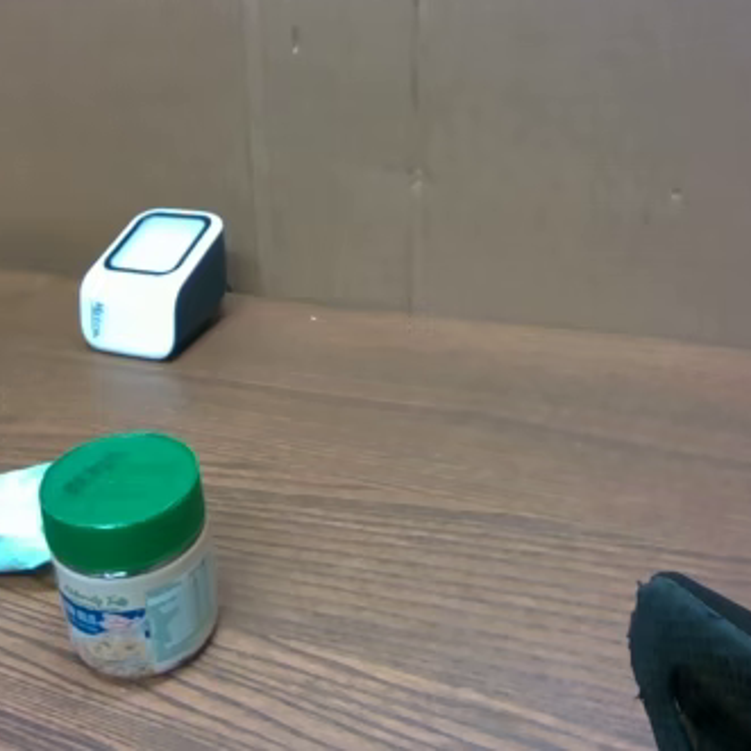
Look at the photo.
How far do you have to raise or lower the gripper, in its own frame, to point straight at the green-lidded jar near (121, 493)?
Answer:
down: 10.6 cm
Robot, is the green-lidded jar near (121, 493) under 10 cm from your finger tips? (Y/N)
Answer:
N
